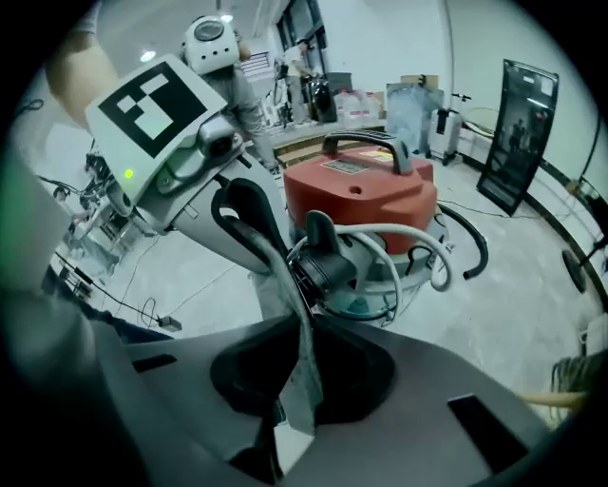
Query: camera to the inlet at (328, 271) distance pls
I need it in cm. A rough figure will do. Just the number.
Result: 13
Query: How much distance separates the camera from the point at (359, 205)? I need it in cm. A rough figure will do. Just the number.
Result: 12
Query: What depth does the camera see the point at (347, 248) at? I need it in cm. A rough figure will do. Just the number.
Result: 13
Query: Estimate how far from the lens the point at (396, 321) is. I need it in cm. A rough figure will do. Just the number.
Result: 39
